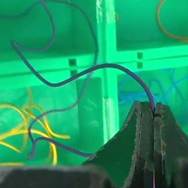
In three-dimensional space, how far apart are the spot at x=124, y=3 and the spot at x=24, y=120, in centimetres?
16.9 centimetres
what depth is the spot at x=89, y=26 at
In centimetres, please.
32.2 centimetres
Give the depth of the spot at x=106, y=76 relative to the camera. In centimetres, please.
30.6 centimetres
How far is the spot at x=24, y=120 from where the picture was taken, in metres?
0.368 metres
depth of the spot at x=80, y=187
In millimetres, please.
35 millimetres
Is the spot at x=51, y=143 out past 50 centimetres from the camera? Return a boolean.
false
